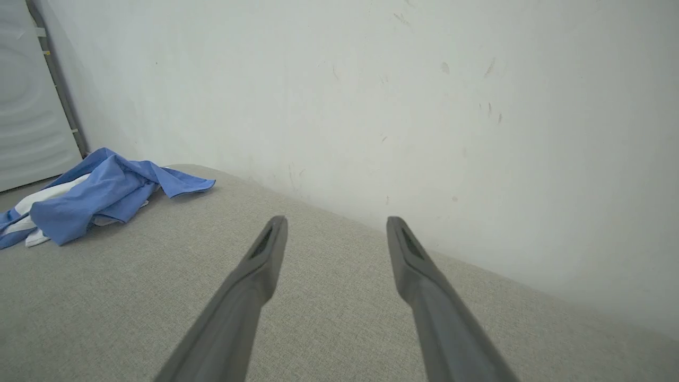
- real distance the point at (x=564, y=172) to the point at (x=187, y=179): 643 mm
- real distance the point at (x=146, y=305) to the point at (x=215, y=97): 607 mm
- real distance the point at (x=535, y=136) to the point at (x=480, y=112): 85 mm
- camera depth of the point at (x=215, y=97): 718 mm
